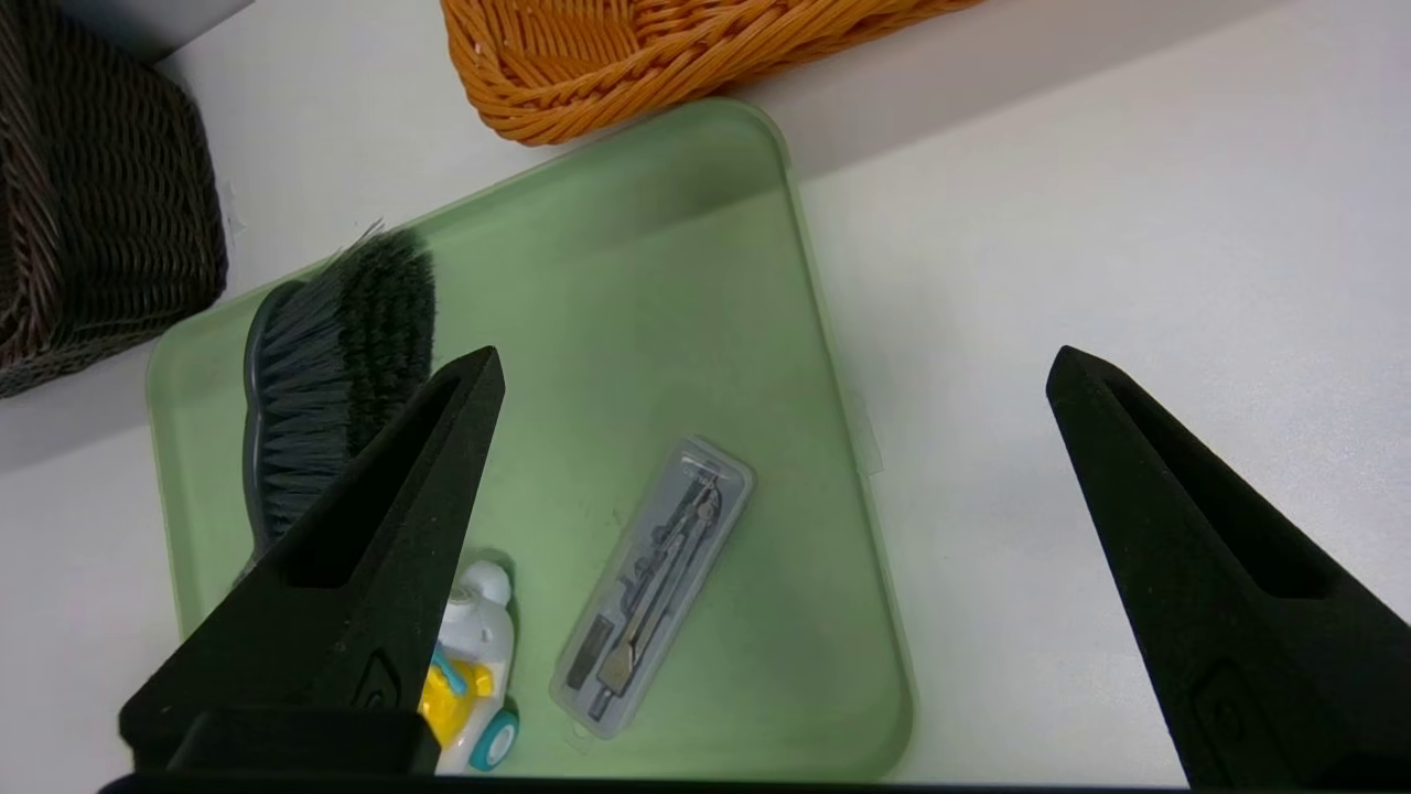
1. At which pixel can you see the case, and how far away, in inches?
(656, 586), 11.1 in
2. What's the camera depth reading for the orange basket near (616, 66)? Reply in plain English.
Around 8.3 in.
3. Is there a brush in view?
yes
